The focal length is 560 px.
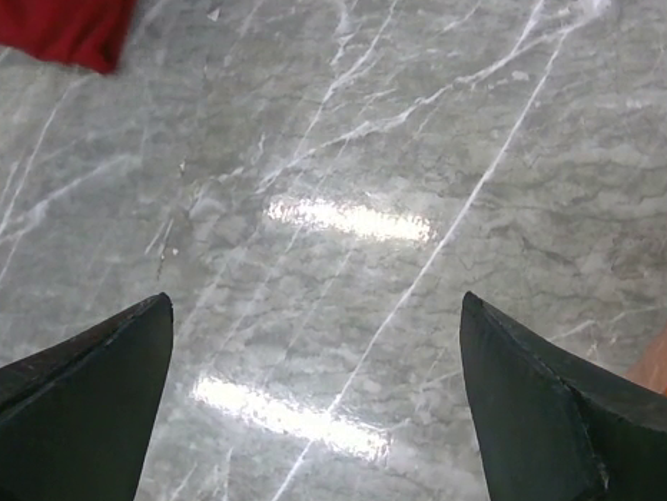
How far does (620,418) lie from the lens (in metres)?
0.070

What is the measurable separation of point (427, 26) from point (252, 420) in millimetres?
250

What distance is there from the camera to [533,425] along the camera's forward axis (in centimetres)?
9.4

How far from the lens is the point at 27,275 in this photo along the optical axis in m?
0.399

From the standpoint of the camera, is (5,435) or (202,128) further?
(202,128)

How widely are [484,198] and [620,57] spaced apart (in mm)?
99

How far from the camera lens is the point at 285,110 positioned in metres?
0.345

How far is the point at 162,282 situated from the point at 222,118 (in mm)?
112

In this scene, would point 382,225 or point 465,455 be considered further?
point 382,225

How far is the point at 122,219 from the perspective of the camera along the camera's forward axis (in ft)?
1.236

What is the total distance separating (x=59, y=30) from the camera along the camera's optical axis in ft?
1.220

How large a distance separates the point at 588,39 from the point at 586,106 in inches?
1.44

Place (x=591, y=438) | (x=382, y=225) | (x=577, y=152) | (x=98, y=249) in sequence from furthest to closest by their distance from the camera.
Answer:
(x=98, y=249)
(x=382, y=225)
(x=577, y=152)
(x=591, y=438)

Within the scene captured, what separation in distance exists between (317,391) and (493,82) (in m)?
0.197

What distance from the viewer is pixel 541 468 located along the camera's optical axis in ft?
0.296

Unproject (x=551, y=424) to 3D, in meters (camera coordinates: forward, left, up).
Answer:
(0.086, -0.033, -0.026)

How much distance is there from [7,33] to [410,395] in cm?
37.2

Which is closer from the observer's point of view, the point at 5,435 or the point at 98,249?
the point at 5,435

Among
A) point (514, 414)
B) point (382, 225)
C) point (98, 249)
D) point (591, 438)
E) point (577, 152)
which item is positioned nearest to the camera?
point (591, 438)

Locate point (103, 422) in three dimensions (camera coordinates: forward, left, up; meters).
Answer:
(0.106, 0.043, -0.032)

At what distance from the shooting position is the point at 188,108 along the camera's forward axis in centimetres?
36.9

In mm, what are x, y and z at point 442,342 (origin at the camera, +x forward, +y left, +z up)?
(300, -58, -49)

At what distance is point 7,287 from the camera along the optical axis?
0.405 metres
